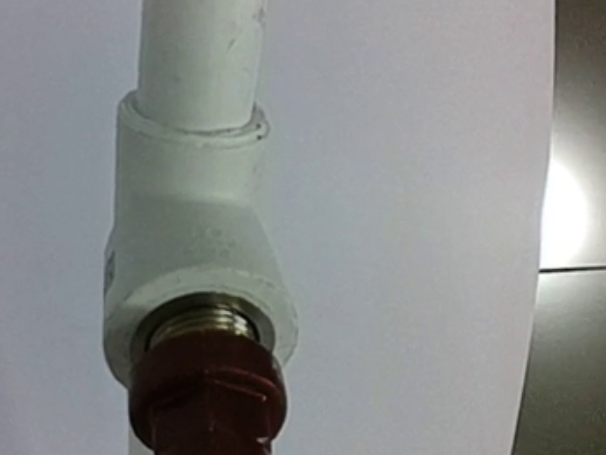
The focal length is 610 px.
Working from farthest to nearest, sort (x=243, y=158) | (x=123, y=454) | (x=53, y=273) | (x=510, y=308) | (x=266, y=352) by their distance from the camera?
(x=510, y=308)
(x=123, y=454)
(x=53, y=273)
(x=243, y=158)
(x=266, y=352)

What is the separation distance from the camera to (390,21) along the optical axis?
62.9 centimetres

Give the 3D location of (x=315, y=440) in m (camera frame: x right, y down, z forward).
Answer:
(0.017, 0.244, 0.670)

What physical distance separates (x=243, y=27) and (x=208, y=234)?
0.041 m

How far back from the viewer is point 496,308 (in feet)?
2.439

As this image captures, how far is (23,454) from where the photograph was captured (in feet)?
1.826

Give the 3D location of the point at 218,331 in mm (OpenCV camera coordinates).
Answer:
(-15, 19, 107)

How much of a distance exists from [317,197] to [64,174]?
25.4 cm

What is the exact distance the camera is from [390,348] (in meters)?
0.688

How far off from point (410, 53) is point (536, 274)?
337 millimetres

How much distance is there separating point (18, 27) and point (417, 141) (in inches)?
16.95

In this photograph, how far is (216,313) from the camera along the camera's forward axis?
0.111 m

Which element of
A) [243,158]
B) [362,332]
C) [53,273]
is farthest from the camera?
[362,332]

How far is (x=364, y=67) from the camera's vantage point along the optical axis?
624 millimetres

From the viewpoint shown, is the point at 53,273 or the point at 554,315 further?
the point at 554,315

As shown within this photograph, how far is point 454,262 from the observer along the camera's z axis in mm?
706

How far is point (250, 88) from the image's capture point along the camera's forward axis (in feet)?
0.406

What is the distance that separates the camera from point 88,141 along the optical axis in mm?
534

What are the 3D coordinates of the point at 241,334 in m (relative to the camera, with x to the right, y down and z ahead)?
(-0.011, 0.019, 0.107)

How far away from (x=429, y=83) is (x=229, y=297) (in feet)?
1.944

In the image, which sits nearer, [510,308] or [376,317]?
[376,317]

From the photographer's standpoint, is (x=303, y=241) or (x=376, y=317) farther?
(x=376, y=317)

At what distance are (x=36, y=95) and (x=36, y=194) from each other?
0.303ft
